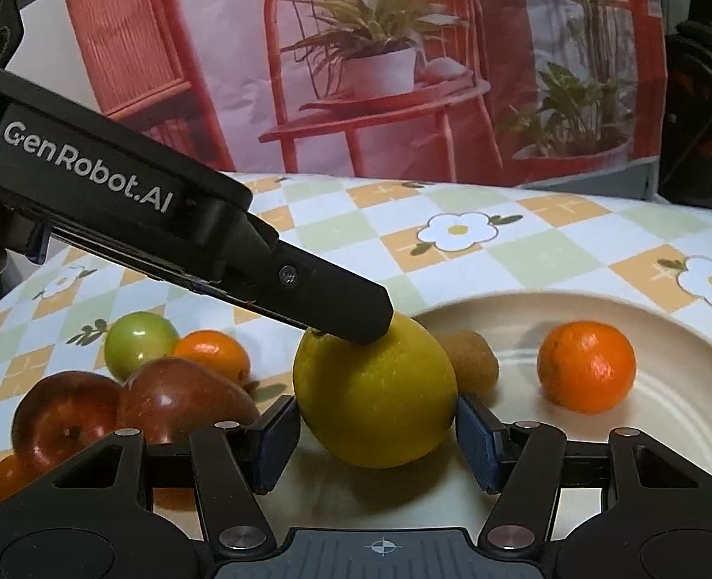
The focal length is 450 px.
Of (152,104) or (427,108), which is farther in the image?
(427,108)

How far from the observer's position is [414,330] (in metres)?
0.132

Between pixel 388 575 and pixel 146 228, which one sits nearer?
pixel 388 575

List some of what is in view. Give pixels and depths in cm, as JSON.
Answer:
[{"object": "kiwi", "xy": [469, 362], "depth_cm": 17.4}, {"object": "red plant-print backdrop", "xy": [368, 22], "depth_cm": 72.6}, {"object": "lemon", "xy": [377, 400], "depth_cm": 12.2}, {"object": "green apple", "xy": [138, 343], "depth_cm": 21.9}]

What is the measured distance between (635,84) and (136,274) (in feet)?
3.547

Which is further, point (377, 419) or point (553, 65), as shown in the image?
point (553, 65)

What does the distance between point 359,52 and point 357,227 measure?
56.1 cm

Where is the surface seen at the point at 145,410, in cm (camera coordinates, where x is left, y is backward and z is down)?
(7.6, -14.8, 4.3)

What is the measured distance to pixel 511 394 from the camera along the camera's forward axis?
7.11 inches

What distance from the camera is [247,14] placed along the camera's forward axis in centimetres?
67.9

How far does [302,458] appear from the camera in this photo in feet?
0.578

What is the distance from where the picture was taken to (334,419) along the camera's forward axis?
12.7 cm

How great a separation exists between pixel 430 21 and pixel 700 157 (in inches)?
30.88

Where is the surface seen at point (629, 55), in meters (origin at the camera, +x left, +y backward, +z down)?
(-0.621, -0.809, -0.544)

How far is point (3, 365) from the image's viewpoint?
30.7cm

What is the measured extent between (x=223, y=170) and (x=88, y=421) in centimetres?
72.5

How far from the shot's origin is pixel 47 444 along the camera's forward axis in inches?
6.21

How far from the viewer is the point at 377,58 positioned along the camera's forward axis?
0.766 meters
